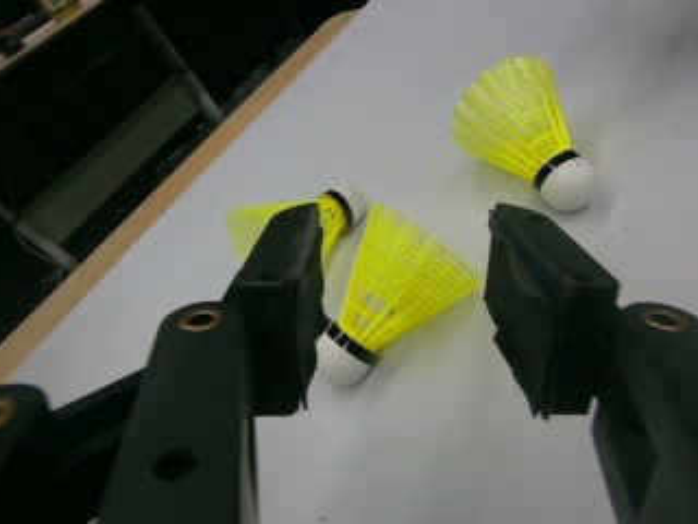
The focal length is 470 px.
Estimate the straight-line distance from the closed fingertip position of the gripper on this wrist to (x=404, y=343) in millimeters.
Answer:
121

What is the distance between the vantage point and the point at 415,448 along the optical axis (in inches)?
7.53

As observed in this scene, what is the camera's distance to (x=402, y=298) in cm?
20.6

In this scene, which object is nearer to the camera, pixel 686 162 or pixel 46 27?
pixel 686 162

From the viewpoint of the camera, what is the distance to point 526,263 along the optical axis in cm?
9.0

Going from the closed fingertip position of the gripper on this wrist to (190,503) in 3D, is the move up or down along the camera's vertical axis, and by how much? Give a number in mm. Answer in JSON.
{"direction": "down", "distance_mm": 17}

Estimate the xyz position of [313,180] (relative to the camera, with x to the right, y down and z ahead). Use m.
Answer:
(-0.027, -0.062, 0.359)

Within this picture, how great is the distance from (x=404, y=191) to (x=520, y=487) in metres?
0.190

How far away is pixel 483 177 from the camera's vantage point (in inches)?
11.06

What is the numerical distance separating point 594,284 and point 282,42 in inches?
85.15

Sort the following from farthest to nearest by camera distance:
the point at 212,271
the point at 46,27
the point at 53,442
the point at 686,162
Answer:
1. the point at 46,27
2. the point at 212,271
3. the point at 686,162
4. the point at 53,442

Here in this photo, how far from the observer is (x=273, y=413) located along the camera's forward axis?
0.089 m

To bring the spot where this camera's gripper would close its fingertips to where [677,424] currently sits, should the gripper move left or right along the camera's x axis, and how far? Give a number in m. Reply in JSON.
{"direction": "right", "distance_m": 0.021}

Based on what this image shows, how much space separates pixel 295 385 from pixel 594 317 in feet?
0.173

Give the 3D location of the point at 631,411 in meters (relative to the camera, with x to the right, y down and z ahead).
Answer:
(0.041, 0.022, 0.067)

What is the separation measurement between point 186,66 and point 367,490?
1791 millimetres

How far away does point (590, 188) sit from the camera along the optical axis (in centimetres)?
22.2

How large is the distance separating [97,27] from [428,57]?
1.009 m

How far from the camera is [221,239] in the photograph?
0.359m

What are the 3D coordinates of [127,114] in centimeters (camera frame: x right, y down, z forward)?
(-76.5, -51.1, 167.0)

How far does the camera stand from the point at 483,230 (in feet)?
0.833

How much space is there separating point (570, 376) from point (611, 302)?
1.5 cm

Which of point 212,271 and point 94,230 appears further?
point 94,230

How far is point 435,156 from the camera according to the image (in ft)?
1.033

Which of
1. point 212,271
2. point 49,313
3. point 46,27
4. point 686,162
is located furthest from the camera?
point 46,27

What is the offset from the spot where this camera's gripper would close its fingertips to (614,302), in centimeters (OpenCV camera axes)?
(2.6, 0.0, -3.8)

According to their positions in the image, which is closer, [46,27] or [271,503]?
[271,503]
